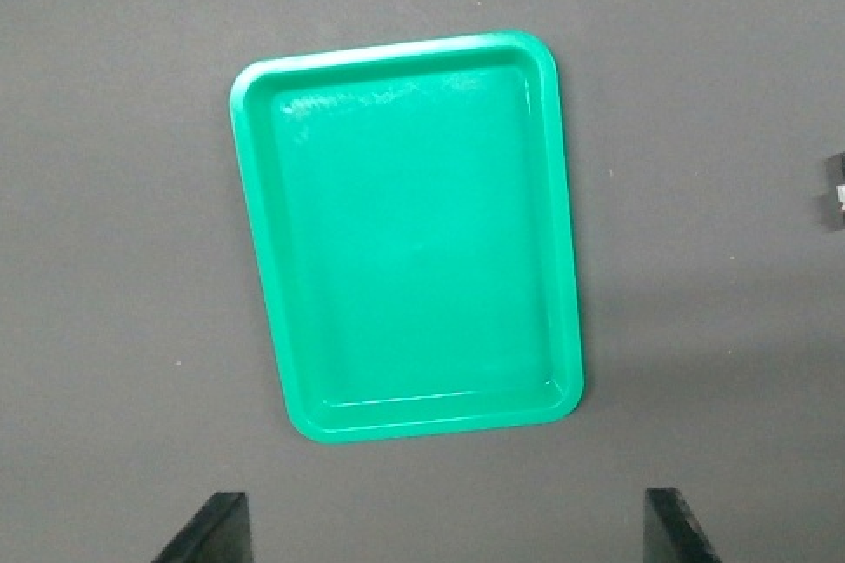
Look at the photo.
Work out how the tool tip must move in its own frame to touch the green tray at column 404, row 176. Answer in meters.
It's 0.066 meters to the left, 0.114 meters up and 0.425 meters forward.
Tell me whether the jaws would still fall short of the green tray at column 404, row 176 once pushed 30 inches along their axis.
Nope.
